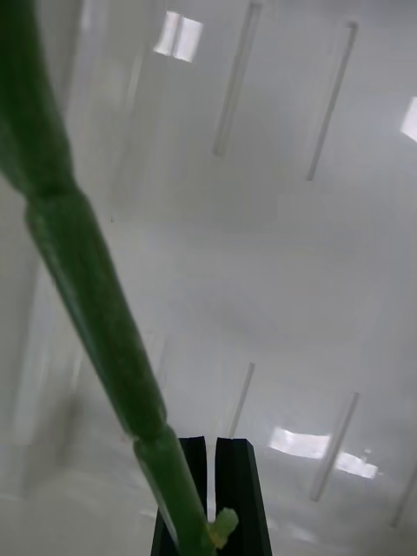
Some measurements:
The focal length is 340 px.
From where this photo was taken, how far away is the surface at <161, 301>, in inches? 7.8 inches
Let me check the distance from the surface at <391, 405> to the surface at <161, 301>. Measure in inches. 5.7 inches
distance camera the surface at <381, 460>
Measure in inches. 7.8 inches
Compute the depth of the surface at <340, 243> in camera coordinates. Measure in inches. 7.2 inches
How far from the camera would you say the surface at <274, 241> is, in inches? 7.4 inches
